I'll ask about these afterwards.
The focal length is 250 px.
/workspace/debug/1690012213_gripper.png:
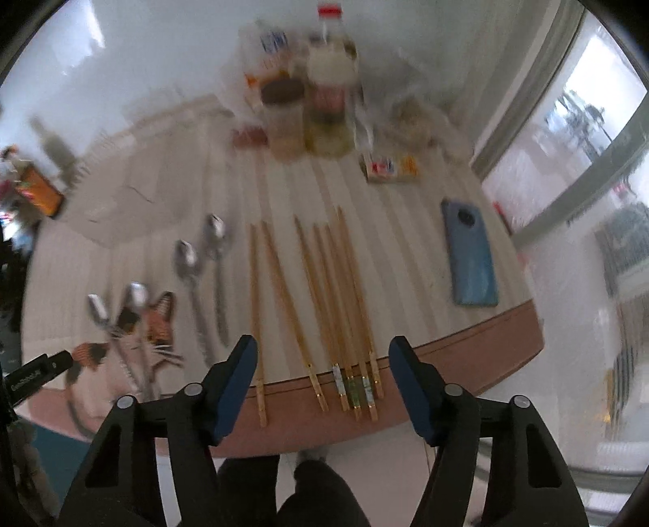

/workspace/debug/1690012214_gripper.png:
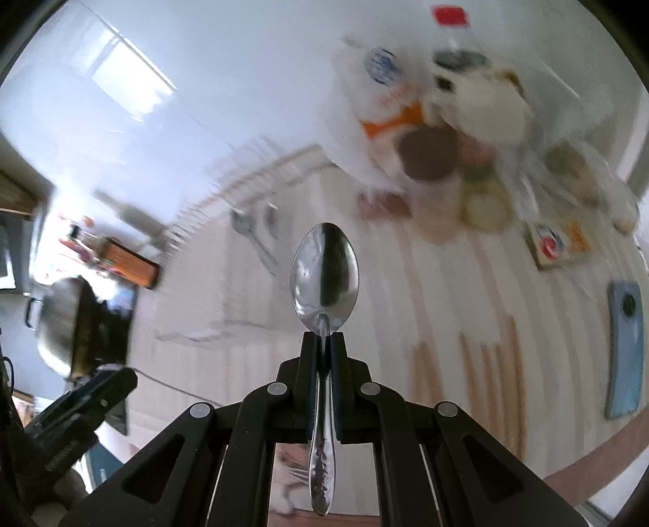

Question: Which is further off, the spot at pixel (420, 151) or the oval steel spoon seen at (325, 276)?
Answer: spot at pixel (420, 151)

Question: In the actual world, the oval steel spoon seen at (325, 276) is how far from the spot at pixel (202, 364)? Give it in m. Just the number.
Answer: 0.294

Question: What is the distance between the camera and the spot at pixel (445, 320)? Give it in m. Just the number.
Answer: 0.226

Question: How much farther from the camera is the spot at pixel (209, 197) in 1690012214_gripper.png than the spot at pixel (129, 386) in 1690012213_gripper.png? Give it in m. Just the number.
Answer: 0.195

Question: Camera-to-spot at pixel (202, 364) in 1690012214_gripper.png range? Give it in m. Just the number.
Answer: 0.316

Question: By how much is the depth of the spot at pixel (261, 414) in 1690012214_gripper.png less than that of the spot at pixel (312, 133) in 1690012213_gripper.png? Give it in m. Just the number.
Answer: 0.232

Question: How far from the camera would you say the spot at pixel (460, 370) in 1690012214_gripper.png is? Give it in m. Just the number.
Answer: 0.202

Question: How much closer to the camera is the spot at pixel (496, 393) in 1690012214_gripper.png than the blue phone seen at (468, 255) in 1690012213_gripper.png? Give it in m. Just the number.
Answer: 0.095

